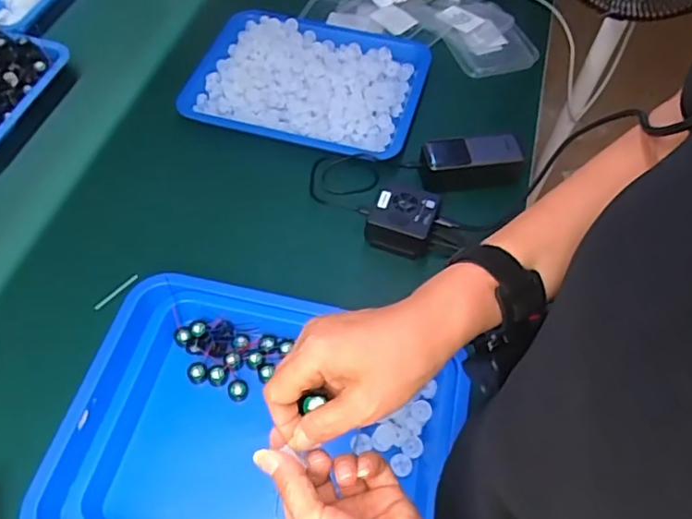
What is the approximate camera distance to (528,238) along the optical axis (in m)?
0.383

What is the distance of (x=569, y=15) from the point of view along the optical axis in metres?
1.018

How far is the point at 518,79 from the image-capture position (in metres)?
0.911

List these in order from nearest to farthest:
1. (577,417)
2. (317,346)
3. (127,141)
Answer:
(577,417) < (317,346) < (127,141)

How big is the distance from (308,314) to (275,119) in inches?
12.14

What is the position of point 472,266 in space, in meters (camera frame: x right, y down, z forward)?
(0.081, 0.004, 0.370)

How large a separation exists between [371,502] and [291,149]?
602mm

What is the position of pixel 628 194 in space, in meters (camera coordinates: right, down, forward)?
(0.151, -0.035, 0.311)

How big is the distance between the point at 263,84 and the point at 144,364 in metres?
0.437

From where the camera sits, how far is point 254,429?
0.588 meters

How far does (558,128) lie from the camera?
1164 mm

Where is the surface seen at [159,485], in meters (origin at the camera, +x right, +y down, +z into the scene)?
(-0.182, 0.220, 0.556)

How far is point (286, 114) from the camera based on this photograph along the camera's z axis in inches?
31.79

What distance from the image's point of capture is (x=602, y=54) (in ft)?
3.493

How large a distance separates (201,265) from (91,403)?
0.364m

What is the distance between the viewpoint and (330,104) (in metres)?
0.819

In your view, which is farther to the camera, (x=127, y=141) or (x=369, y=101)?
(x=127, y=141)

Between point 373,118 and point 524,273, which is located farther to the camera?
point 373,118

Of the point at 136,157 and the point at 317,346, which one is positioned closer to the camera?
the point at 317,346

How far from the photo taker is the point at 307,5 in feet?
3.197

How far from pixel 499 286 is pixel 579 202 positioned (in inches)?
3.26

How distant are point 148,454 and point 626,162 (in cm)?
50.1

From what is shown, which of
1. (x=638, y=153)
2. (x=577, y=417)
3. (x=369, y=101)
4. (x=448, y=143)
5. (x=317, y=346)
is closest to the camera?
(x=577, y=417)
